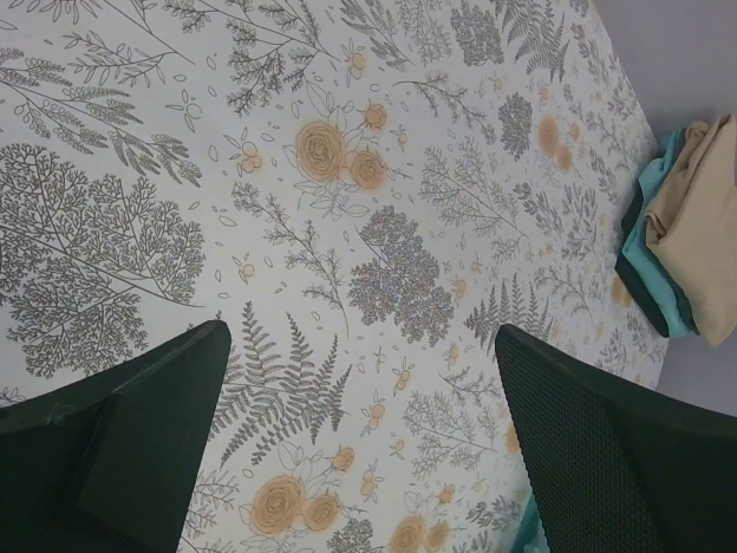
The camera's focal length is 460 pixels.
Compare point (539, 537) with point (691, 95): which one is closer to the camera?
point (539, 537)
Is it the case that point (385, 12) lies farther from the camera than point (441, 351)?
no
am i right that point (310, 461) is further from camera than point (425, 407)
no
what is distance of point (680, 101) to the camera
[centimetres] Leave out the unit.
61.7
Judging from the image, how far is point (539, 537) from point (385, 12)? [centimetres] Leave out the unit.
52.1
